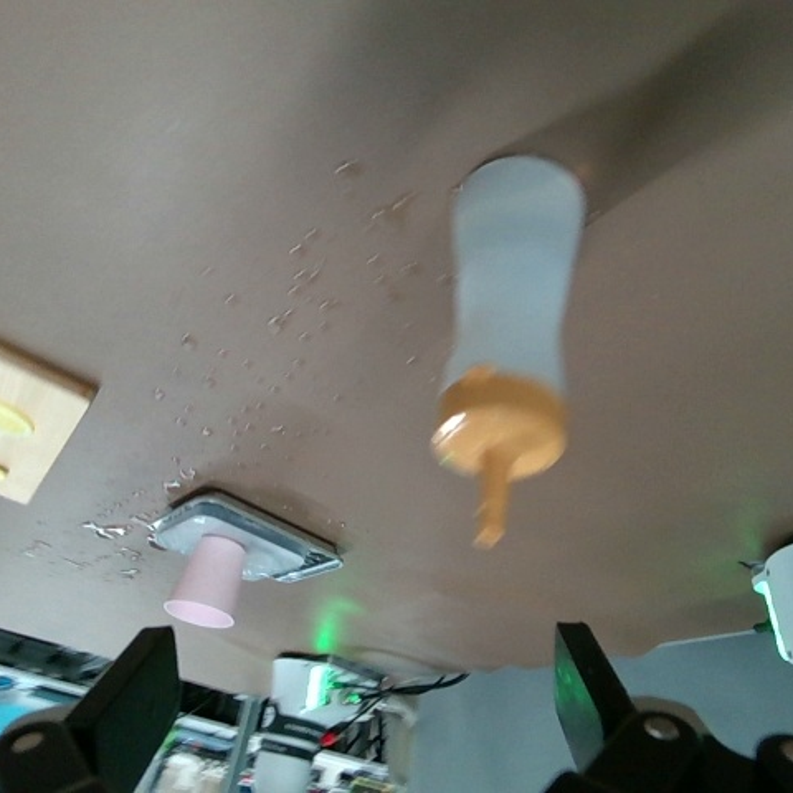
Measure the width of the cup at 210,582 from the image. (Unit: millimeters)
62 mm.
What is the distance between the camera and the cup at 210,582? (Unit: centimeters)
68.8 cm.
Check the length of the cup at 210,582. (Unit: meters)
0.097 m.
